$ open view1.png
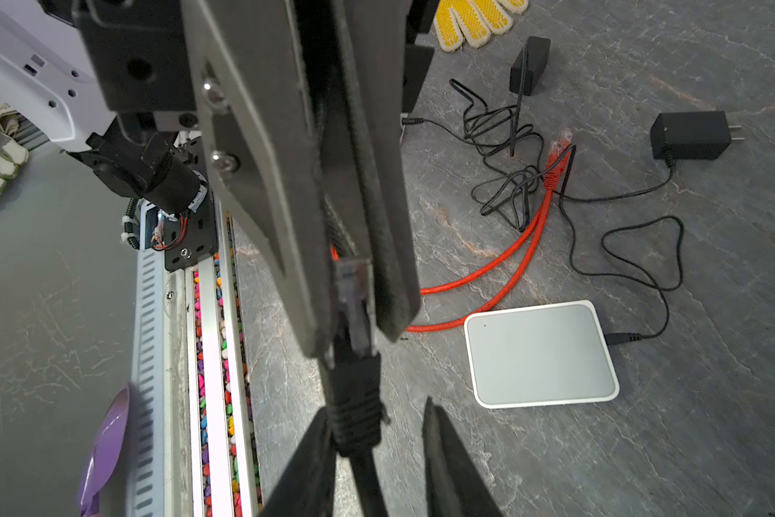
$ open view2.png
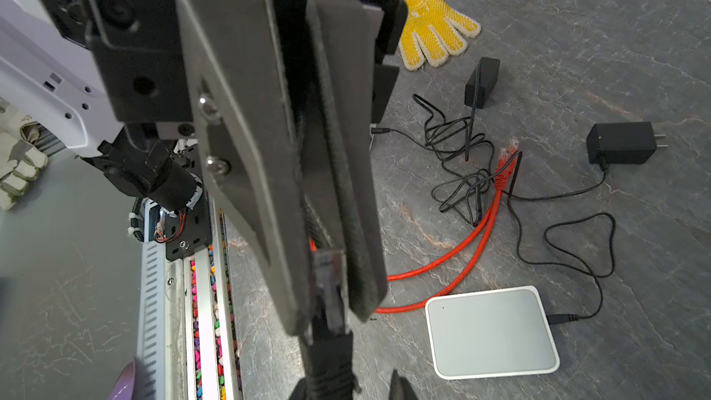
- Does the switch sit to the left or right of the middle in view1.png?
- right
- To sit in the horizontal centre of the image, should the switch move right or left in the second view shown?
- left
